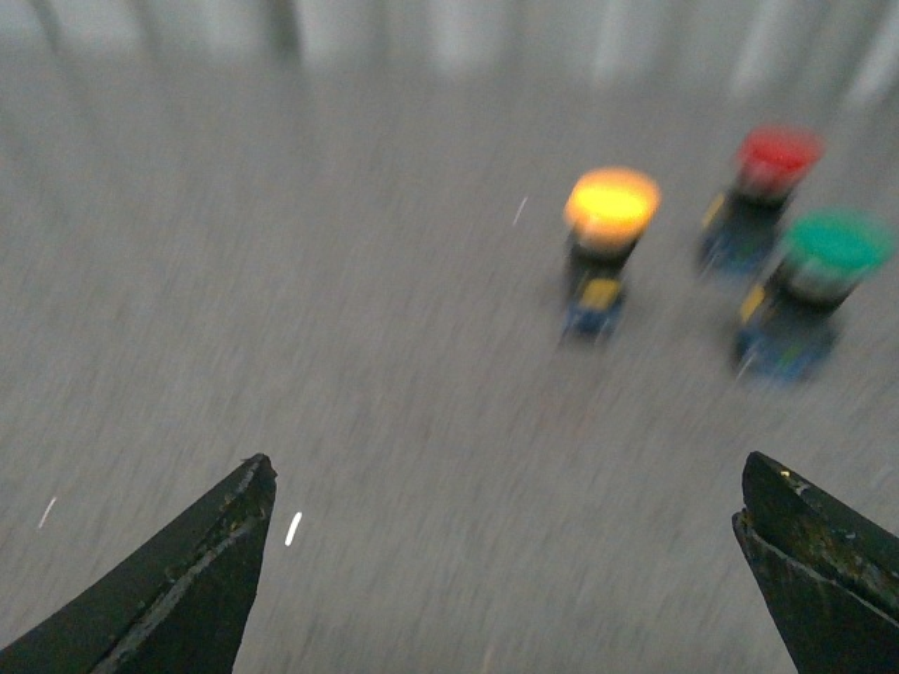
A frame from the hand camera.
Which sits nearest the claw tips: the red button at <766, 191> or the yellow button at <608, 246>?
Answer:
The yellow button.
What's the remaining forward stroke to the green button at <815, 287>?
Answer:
Around 4.9 inches.
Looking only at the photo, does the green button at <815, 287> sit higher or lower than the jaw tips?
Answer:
Higher.
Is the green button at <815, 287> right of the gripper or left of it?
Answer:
Right.
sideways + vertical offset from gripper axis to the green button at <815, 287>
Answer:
5.3 inches right, then 0.8 inches down.
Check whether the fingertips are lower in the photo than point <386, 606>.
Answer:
No.
